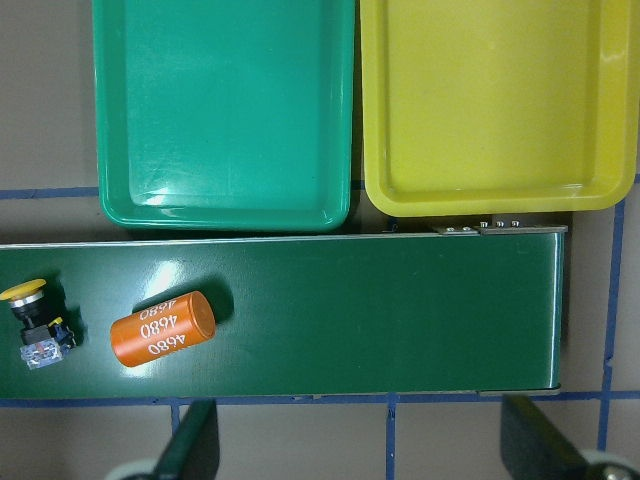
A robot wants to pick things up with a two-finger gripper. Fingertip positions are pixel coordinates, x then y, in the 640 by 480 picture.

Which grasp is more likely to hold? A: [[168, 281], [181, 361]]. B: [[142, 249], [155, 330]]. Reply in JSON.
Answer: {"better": "A", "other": "finger_hits_object"}

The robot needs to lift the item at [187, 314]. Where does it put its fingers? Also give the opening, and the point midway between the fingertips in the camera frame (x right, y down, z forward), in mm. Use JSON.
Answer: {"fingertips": [[151, 292], [181, 357]], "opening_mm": 68, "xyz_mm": [-145, 79, 433]}

